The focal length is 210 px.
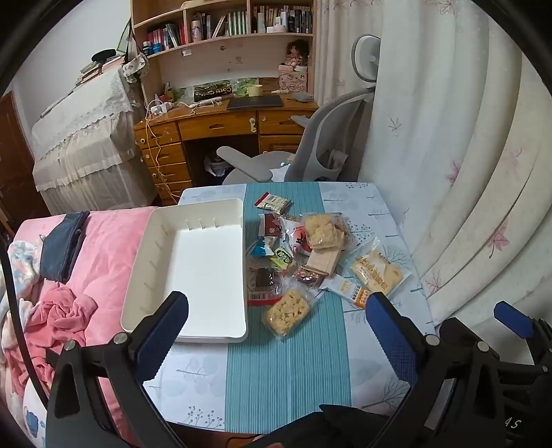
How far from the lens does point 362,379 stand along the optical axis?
31.2 cm

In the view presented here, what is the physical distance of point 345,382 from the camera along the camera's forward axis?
31.1 cm

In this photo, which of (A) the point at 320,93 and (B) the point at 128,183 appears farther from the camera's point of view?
(B) the point at 128,183

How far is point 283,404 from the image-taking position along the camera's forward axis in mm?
291

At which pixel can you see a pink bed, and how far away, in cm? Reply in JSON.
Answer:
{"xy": [100, 248], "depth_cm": 67.3}

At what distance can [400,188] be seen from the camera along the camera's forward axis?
540 mm

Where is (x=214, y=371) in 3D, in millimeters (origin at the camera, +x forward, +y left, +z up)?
(330, 115, -263)

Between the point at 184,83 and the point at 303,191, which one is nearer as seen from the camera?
the point at 303,191

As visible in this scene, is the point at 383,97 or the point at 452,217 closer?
the point at 452,217

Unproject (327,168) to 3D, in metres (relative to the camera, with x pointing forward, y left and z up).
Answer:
(0.747, -0.195, 0.241)

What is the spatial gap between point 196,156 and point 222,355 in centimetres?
144.5

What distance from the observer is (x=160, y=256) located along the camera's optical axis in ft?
1.625

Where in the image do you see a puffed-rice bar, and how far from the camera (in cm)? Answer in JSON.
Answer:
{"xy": [286, 312], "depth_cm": 38.4}

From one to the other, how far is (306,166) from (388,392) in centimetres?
68.8

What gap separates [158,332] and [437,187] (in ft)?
1.647

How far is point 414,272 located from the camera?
455mm

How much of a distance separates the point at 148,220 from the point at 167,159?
1.025m

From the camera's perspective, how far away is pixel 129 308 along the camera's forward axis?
1.096 feet

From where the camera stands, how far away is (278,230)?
541 millimetres

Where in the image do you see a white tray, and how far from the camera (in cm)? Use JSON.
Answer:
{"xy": [193, 269], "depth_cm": 47.6}
